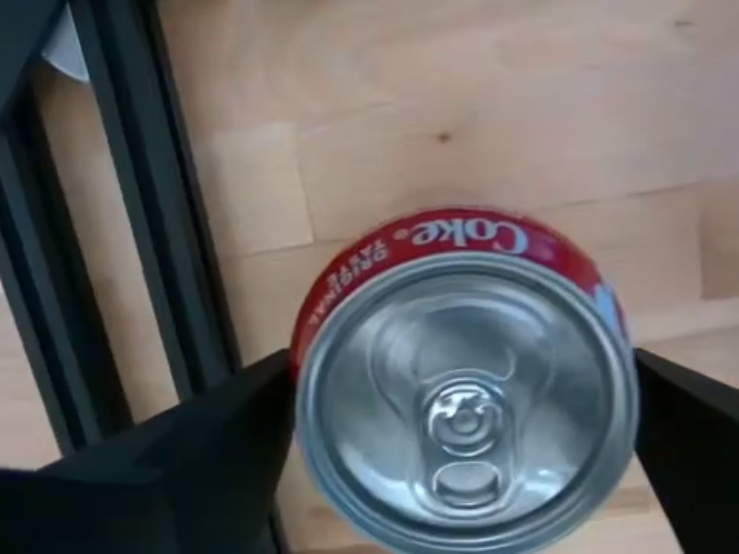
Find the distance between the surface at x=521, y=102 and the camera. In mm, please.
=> 179 millimeters
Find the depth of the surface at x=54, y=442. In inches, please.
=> 8.5 inches
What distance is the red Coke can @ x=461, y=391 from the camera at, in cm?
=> 7.7 centimeters
